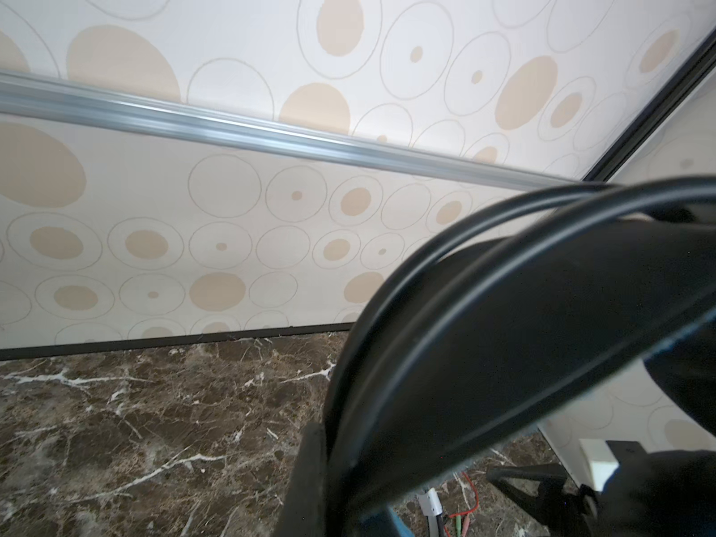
[request] Tell me how far into the scene point x=159, y=52 sits, measured from the camera. Give it in cm. A rough figure will do.
[reply] About 30cm.
[request] What's the camera's distance to point x=96, y=386? Give it in cm. A rough figure will do.
[reply] About 47cm.
[request] distance from camera to point x=494, y=65? Give it in cm. A rough figure will do.
[reply] About 46cm.
[request] How far is it from point x=494, y=65 over to point x=111, y=98? Give it in cm. A rough figure will do.
[reply] About 50cm.
[request] Which is closer: point x=111, y=98, point x=182, y=314?
[reply] Point x=111, y=98.
[request] Let me check the distance from point x=96, y=386 to point x=262, y=480. Give it in cm. A rough figure will do.
[reply] About 32cm.
[request] Depth of point x=49, y=411 from the viewer? Give it in cm. A rough figure will do.
[reply] About 43cm.
[request] Is the separation between point x=262, y=480 and the camera under 100cm? Return a boolean.
[reply] True
